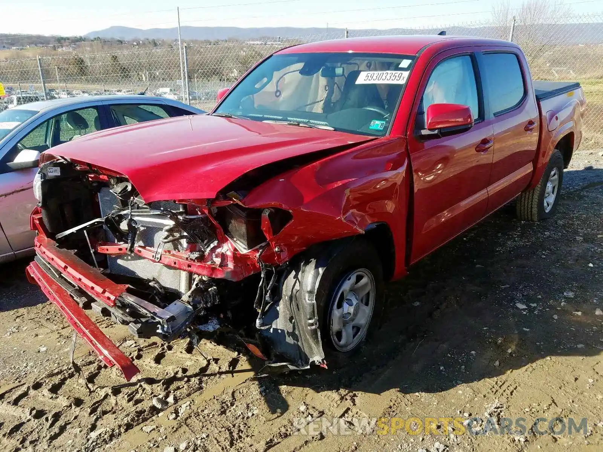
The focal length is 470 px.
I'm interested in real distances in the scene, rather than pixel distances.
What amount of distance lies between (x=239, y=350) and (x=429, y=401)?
4.16 ft

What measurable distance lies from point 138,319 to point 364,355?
1.53 m

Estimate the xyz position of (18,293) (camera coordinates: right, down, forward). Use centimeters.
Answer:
(-257, 61, 427)

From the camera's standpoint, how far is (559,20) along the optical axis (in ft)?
37.6

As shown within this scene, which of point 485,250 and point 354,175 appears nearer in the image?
point 354,175

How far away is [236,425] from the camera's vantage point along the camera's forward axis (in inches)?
103

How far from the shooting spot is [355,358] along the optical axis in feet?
10.3

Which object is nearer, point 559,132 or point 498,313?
point 498,313

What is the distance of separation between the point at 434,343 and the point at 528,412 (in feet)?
2.48

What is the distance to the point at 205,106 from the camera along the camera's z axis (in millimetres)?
11312

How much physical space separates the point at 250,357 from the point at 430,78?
2.32 meters

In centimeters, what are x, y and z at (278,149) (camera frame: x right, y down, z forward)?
(-13, -43, 263)

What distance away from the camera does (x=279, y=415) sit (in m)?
2.69

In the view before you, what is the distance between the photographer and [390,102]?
10.6ft

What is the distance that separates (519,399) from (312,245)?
1.55 m

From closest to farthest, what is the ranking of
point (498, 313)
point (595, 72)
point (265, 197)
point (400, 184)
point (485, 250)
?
point (265, 197), point (400, 184), point (498, 313), point (485, 250), point (595, 72)

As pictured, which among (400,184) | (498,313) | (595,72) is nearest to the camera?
(400,184)

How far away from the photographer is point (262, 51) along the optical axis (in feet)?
39.1

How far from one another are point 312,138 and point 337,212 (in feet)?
2.16

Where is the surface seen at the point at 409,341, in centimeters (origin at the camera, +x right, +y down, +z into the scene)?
(77, 82, 333)

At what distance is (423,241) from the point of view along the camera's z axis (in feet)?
11.2

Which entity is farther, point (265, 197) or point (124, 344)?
point (124, 344)

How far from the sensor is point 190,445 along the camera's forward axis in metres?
2.49
